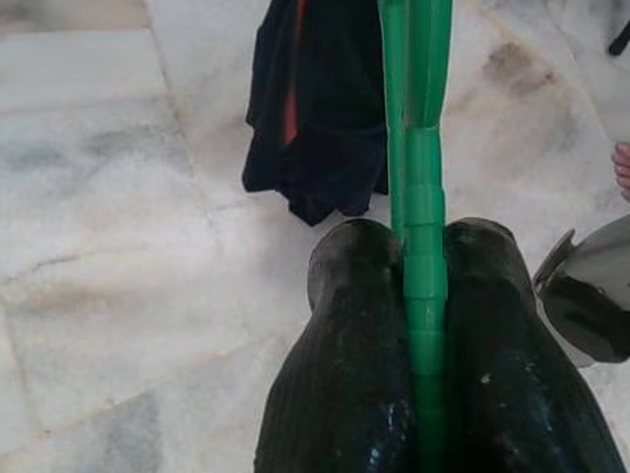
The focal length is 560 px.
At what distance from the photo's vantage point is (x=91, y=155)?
0.771m

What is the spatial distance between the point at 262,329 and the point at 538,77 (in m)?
0.591

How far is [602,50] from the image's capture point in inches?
35.19

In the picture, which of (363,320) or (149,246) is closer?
(363,320)

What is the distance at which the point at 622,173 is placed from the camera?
842 mm

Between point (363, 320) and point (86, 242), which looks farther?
point (86, 242)

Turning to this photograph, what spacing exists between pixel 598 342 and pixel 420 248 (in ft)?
1.232

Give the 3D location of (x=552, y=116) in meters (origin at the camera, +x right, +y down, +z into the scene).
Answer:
(0.381, -0.192, 0.858)

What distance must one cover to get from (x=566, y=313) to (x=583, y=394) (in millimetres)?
383

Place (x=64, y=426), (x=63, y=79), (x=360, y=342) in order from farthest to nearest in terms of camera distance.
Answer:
(x=63, y=79) > (x=64, y=426) > (x=360, y=342)

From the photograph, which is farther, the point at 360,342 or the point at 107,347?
the point at 107,347

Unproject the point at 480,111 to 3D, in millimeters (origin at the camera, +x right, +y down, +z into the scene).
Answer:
(259, -194, 848)

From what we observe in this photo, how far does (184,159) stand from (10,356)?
12.70 inches

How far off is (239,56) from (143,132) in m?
0.180

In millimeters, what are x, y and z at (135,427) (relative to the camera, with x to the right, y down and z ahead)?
(-215, 232, 695)

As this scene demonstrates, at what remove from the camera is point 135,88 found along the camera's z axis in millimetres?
802

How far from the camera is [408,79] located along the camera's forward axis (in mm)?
74

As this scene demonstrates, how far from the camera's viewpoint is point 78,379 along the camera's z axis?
2.306 feet

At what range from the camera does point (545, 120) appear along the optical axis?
2.805ft

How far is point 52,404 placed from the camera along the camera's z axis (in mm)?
694

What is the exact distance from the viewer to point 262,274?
0.762 metres

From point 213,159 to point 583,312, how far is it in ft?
1.778

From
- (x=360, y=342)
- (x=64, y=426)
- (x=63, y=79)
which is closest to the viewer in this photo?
(x=360, y=342)
